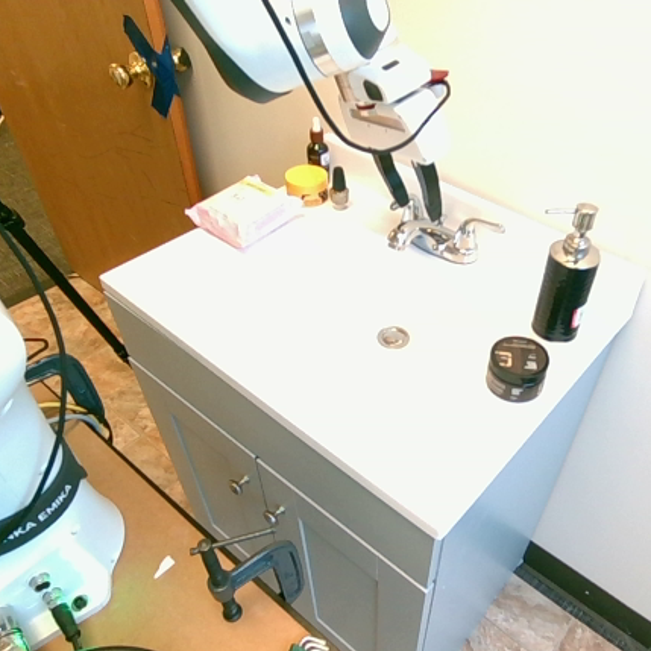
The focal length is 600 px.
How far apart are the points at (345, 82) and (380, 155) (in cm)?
13.1
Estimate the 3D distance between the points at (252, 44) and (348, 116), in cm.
23.2
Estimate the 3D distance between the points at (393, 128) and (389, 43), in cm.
9.0
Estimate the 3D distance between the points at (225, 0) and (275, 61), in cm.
6.7
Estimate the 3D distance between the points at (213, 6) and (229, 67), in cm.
6.0
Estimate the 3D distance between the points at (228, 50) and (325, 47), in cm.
9.8
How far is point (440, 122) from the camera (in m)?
0.682
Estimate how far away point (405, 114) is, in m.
0.664
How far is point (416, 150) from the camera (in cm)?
70.2
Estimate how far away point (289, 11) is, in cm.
57.2
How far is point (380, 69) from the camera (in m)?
0.667
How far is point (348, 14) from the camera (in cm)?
56.5
